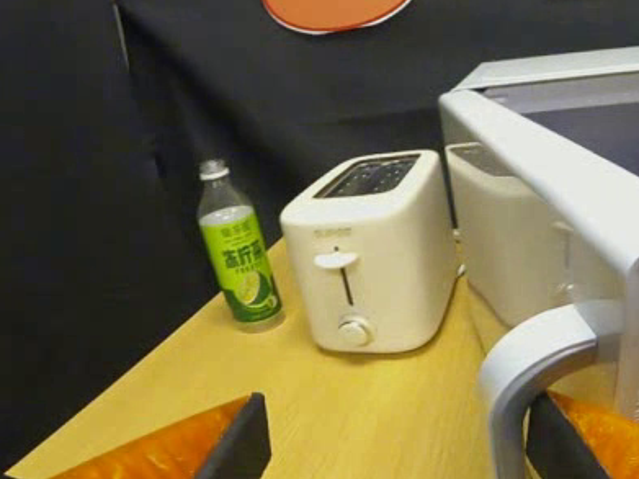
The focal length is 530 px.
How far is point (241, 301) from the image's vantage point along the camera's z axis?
532mm

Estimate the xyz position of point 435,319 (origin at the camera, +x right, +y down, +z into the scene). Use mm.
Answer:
(100, 82, 448)

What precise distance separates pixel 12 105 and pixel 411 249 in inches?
25.12

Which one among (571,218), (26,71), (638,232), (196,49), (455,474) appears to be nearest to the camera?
(638,232)

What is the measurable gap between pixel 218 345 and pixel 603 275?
1.527 ft

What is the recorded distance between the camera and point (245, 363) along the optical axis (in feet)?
1.600

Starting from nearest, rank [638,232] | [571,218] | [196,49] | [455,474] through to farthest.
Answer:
[638,232]
[571,218]
[455,474]
[196,49]

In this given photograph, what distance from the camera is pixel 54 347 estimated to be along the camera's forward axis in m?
0.768

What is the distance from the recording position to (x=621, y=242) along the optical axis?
109mm

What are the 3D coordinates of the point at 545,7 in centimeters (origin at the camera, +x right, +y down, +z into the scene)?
(31.2, -37.1, 62.0)

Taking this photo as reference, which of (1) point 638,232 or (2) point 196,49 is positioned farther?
(2) point 196,49

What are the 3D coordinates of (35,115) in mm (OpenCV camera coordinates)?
(-443, -194, 695)

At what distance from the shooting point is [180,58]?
2.533ft

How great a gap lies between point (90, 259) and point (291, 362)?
47.5 centimetres

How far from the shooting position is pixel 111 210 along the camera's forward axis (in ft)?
2.645

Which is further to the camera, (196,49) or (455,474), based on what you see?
(196,49)

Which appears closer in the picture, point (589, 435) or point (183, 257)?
point (589, 435)

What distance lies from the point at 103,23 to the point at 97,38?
0.101ft

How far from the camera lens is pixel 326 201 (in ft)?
1.451

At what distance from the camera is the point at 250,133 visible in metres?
0.801

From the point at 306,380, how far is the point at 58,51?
656 mm

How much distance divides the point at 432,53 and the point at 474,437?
1.941 feet

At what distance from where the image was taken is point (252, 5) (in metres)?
0.730
